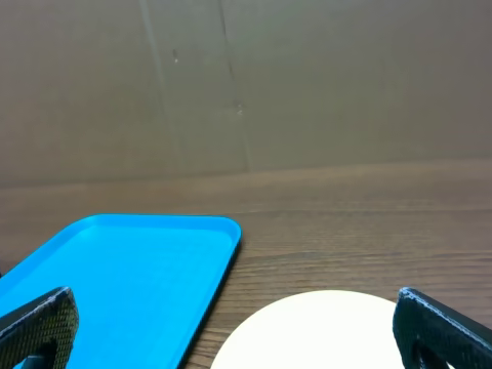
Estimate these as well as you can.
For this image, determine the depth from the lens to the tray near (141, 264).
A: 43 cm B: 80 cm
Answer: A
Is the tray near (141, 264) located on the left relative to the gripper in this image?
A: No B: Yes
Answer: B
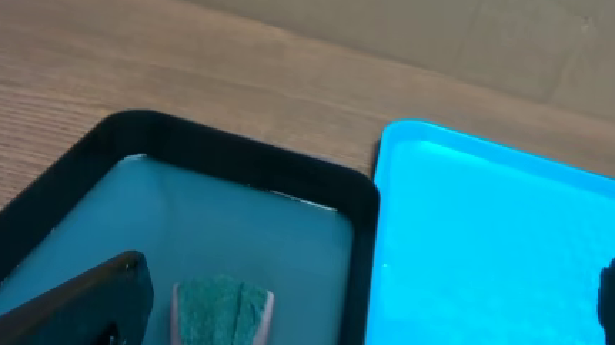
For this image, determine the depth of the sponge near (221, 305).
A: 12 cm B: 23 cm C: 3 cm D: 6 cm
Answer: B
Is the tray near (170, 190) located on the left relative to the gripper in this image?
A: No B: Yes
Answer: B
